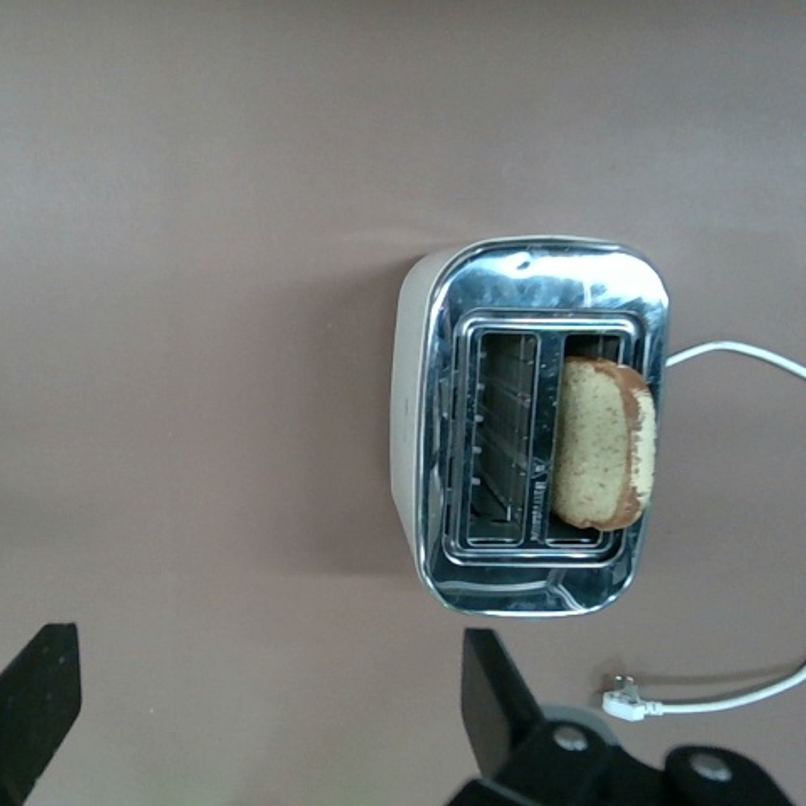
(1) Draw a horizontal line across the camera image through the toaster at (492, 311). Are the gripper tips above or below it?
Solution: Below.
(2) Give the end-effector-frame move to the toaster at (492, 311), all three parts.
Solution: Right by 0.118 metres / up by 0.090 metres / forward by 0.242 metres.
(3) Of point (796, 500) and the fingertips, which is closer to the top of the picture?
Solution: Point (796, 500).
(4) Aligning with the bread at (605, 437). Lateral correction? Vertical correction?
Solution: Right by 0.183 metres / up by 0.015 metres.
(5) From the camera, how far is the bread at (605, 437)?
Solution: 0.386 metres.
